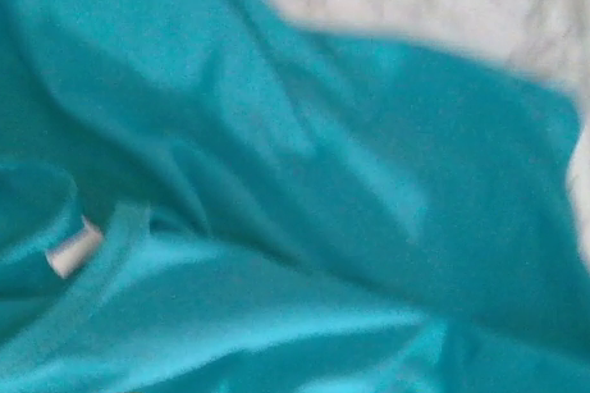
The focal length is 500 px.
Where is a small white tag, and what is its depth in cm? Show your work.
Pixel: (68, 256)
Endpoints: (53, 268), (97, 228)
Size in pixels = √((97 − 53)² + (268 − 228)²) = 59 px
True size ≈ 2.6 cm
Depth = focal length × true size / size in pixels = 500 × 2.6 / 59 = 22.0 cm
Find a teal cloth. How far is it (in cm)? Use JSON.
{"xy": [333, 214], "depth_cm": 31.5}
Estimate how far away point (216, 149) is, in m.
0.274
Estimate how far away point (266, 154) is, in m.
0.291
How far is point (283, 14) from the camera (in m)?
0.317
